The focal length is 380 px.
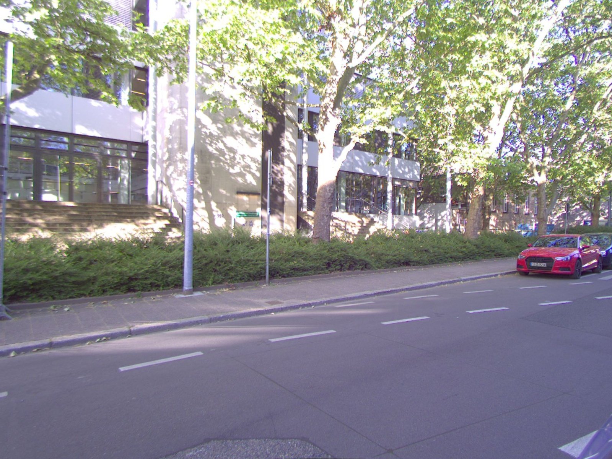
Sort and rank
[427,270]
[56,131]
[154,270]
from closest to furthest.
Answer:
[154,270] → [427,270] → [56,131]

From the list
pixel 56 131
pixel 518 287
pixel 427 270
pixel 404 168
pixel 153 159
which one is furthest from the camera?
pixel 404 168

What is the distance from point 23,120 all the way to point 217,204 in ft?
29.5

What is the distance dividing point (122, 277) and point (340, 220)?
1514cm

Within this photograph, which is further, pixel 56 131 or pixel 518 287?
pixel 56 131

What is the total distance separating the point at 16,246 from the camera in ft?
23.9

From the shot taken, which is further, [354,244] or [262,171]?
[262,171]

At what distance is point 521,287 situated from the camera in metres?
9.77

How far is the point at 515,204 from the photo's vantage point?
52.3 meters

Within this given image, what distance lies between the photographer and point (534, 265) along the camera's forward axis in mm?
12270

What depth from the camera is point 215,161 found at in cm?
1717

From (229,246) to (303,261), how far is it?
6.54 feet

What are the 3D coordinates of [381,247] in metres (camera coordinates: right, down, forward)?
(2.55, 0.59, 12.82)

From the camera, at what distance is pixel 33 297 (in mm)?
6784

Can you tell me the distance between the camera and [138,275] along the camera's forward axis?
7.85m

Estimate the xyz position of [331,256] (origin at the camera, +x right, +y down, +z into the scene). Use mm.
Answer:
(722, 753, 10825)

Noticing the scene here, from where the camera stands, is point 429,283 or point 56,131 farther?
point 56,131

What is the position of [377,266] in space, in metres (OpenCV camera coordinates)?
(2.30, 1.13, 12.12)

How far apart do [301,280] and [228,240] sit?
2.23 meters

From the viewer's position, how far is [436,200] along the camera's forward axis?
43057mm

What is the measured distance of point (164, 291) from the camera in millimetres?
7979

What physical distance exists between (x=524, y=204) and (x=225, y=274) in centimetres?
5660

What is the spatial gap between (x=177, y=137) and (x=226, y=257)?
30.8 feet
